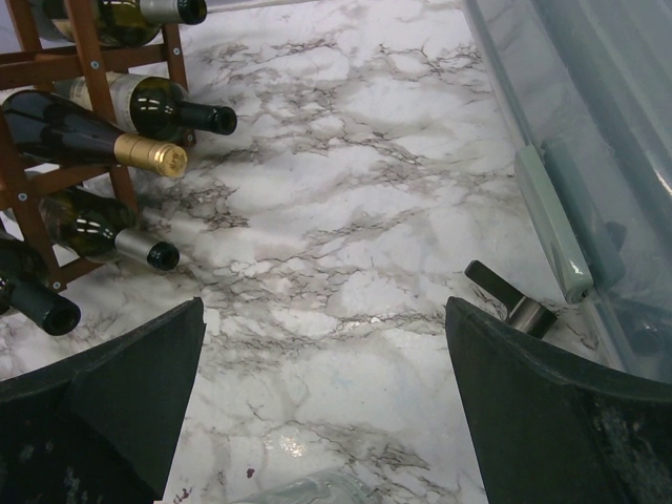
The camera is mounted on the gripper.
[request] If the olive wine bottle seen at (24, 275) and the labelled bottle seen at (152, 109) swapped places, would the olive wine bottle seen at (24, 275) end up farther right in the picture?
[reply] yes
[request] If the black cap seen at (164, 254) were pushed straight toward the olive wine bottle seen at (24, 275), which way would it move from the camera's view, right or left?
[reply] left
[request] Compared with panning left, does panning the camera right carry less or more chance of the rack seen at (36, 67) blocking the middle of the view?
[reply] less
